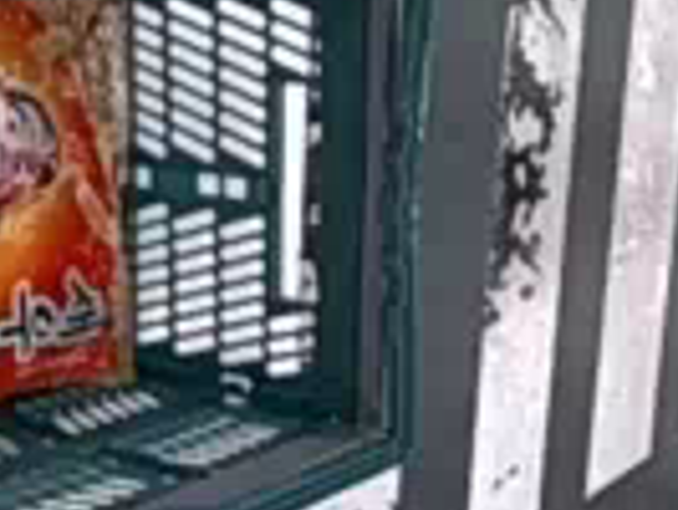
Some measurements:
Need the farther of the point at (x=405, y=68) and the point at (x=675, y=247) from the camera. point at (x=675, y=247)
Need the farther of the point at (x=588, y=109) and the point at (x=410, y=175) from the camera. point at (x=588, y=109)
Need the farther of the point at (x=655, y=257) and the point at (x=38, y=298) from the camera. point at (x=655, y=257)
What distance is the point at (x=568, y=451) from the camera at, in m? 3.02
